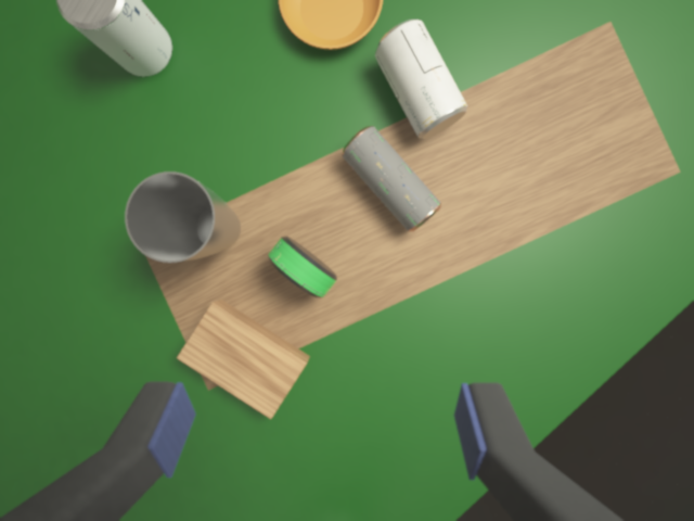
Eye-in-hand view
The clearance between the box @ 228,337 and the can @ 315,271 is 8 cm.
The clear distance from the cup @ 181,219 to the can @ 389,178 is 15 cm.
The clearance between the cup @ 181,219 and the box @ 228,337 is 6 cm.
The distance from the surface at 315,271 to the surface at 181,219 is 18 cm.
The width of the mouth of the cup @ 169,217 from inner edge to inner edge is 8 cm.
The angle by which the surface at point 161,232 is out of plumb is 6 deg.
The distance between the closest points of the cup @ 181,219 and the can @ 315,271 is 5 cm.
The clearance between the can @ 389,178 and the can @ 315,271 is 10 cm.
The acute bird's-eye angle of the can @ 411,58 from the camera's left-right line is 62 deg.
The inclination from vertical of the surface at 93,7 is 90 deg.
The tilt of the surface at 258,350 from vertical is 90 deg.
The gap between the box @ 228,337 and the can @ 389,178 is 21 cm.
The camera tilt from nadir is 1 deg.
